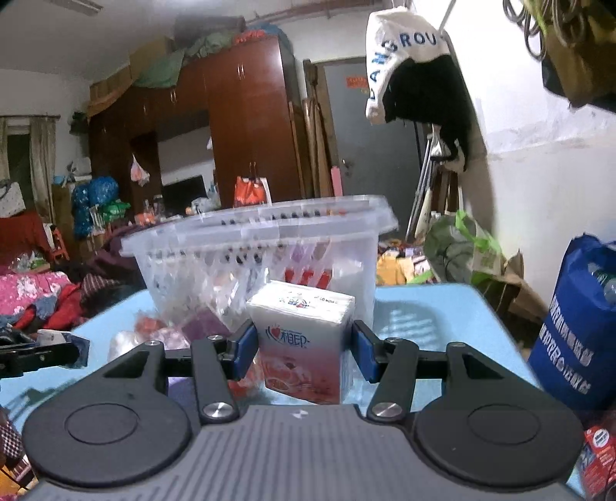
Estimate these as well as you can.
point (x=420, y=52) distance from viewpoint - 101.4 cm
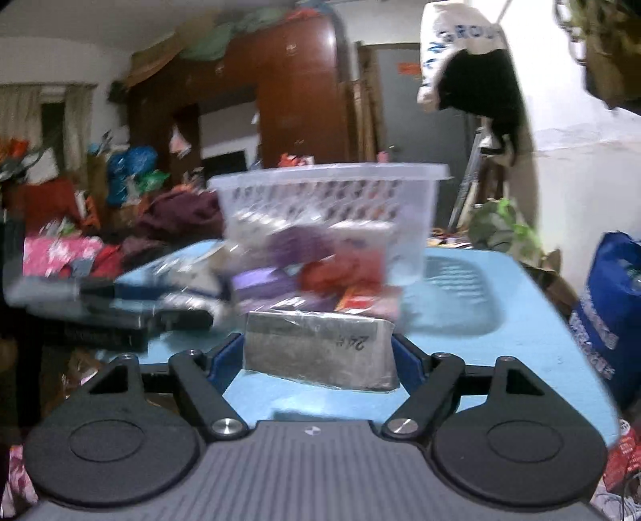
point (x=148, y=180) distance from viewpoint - 278.5 cm
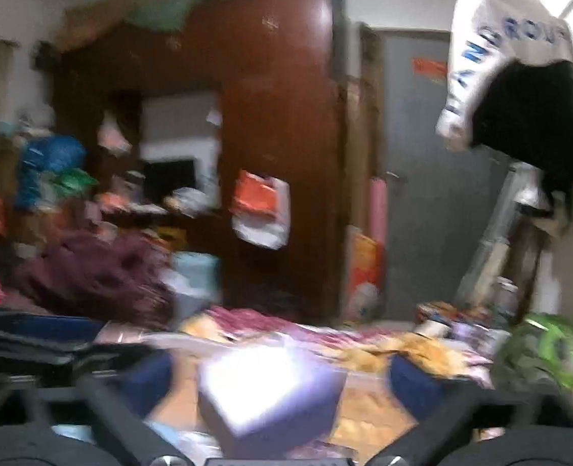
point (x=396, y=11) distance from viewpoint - 253.6 cm
